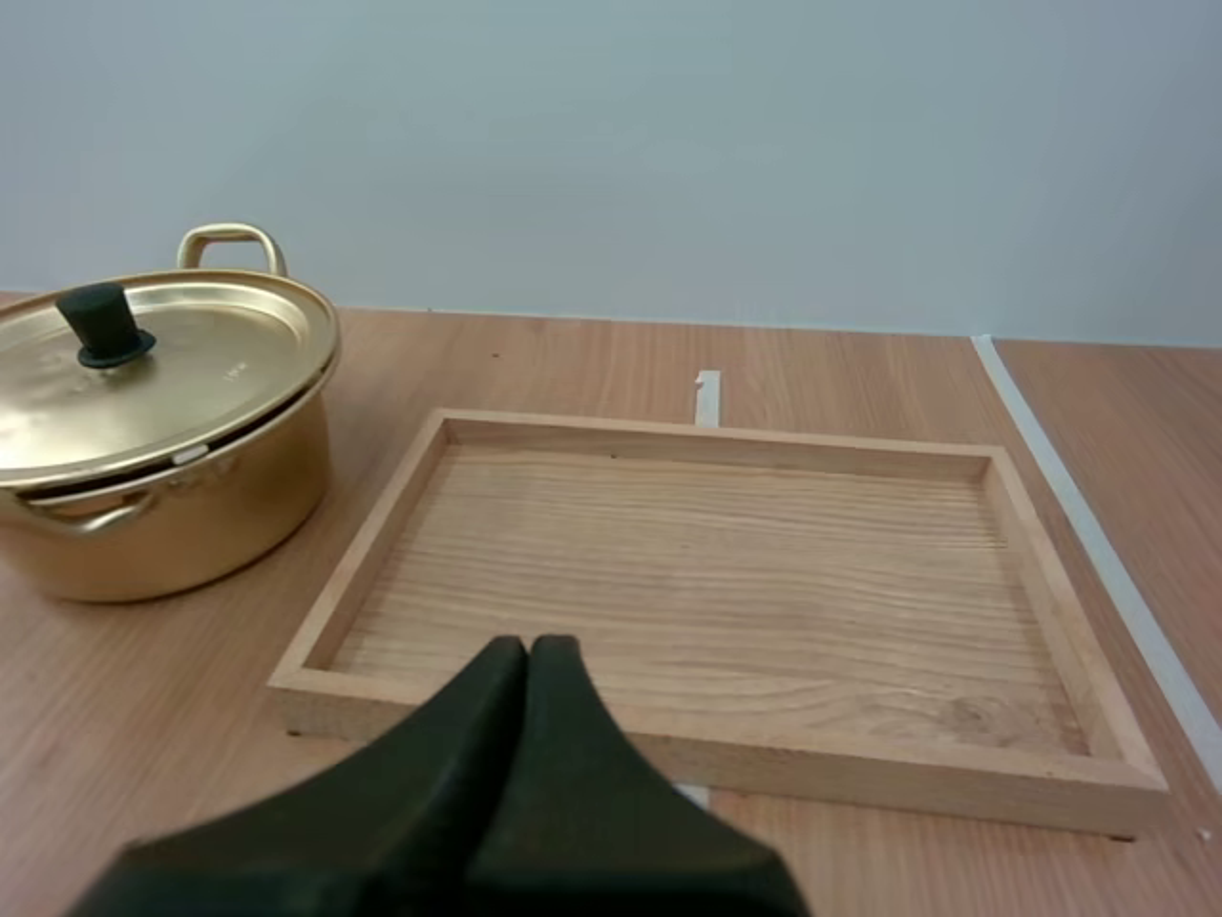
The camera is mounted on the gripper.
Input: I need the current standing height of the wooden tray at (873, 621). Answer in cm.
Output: Approximately 2.4 centimeters.
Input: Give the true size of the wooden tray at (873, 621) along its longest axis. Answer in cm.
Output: Approximately 26.0 centimeters.
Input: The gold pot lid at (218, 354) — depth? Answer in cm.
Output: Approximately 29.7 centimeters.
